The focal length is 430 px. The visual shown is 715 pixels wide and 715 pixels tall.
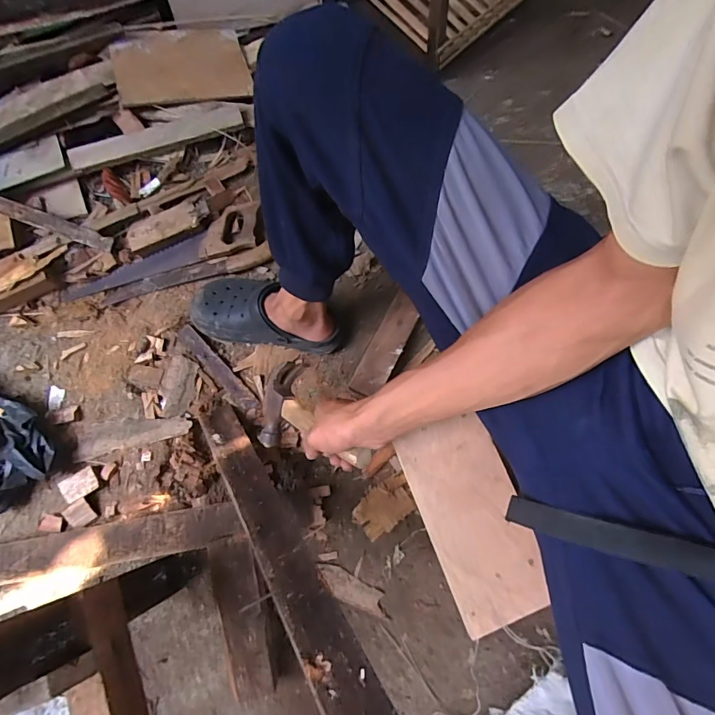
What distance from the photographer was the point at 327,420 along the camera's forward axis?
18.09 inches

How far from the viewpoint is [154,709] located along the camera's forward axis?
65.5 centimetres

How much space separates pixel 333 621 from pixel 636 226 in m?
0.449

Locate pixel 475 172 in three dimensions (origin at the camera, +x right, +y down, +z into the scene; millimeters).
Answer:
(97, -152, 356)

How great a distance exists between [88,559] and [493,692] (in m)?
0.652

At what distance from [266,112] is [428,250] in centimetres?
17.9

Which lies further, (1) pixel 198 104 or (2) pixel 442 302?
(1) pixel 198 104

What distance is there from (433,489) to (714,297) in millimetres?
337

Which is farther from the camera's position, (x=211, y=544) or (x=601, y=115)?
(x=211, y=544)

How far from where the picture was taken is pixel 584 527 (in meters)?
0.357

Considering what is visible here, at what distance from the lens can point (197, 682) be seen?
0.660 metres

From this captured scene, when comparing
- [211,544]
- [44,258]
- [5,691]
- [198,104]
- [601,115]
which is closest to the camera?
[601,115]

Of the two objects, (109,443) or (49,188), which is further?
(49,188)

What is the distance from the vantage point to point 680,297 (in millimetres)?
280

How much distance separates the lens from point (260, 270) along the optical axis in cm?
83.3

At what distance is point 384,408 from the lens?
0.425 m

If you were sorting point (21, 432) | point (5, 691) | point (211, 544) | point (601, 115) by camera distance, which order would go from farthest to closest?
1. point (21, 432)
2. point (211, 544)
3. point (5, 691)
4. point (601, 115)

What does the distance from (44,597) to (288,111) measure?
808mm

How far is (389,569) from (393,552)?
27 mm

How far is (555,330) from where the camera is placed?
13.47 inches

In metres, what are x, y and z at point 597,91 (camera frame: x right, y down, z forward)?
(0.151, -0.167, 0.272)

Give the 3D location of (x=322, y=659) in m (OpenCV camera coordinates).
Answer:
(-0.035, 0.296, 0.427)

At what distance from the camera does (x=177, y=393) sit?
0.784m
